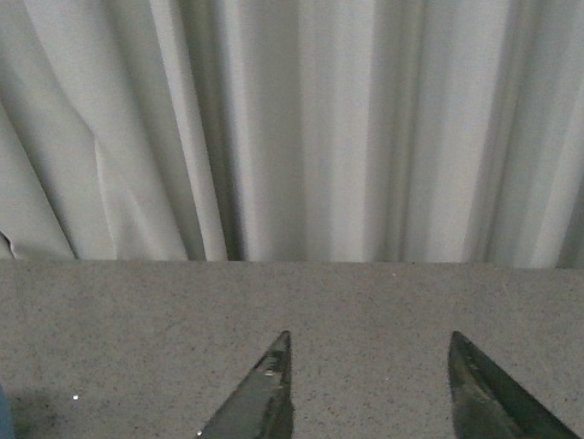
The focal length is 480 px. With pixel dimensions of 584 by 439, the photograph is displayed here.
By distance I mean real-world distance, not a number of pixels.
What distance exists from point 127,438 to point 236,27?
40.9 centimetres

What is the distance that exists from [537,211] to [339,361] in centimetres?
33.3

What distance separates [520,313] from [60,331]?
0.518 m

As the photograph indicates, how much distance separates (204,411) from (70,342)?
0.617 feet

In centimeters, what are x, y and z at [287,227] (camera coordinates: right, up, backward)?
(-0.5, -1.2, -66.8)

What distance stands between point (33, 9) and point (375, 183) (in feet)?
1.323

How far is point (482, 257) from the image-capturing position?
0.672 meters

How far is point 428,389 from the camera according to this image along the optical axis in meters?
0.437

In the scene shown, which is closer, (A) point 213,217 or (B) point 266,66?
(B) point 266,66

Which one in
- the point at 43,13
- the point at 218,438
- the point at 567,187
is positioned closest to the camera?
the point at 218,438

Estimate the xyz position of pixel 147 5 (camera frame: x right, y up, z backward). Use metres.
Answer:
(-0.151, 0.224, -0.517)

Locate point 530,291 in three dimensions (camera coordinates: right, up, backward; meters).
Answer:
(0.292, -0.088, -0.563)

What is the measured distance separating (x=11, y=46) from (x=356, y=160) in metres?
0.412

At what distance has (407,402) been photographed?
426 millimetres

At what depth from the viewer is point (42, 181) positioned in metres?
0.630

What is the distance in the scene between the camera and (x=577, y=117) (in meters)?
0.521

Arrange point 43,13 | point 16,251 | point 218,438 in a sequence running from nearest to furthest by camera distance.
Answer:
point 218,438 < point 43,13 < point 16,251

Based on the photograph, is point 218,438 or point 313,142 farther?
point 313,142

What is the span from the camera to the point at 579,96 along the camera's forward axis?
0.511 m

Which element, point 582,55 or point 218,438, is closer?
point 218,438

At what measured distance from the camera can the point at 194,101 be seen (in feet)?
1.807

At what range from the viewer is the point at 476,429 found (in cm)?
8.1

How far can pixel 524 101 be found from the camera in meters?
0.570
